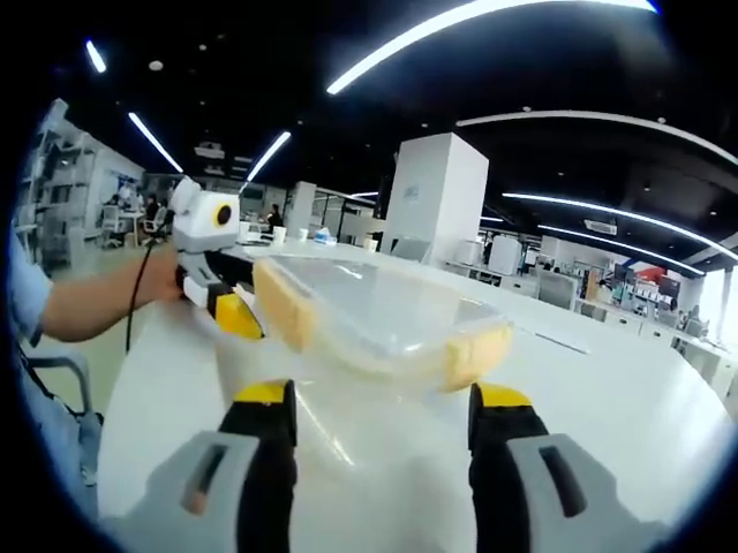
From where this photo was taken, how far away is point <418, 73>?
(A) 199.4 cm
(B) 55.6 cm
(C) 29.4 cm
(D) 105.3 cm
A
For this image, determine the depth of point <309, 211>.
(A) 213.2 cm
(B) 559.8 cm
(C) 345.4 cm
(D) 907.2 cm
B
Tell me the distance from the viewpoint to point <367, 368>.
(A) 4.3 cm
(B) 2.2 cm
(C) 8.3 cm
C
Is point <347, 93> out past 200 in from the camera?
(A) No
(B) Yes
A
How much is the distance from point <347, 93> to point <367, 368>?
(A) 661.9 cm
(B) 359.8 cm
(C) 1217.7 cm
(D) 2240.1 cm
B
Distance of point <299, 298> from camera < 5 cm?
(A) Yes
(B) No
B
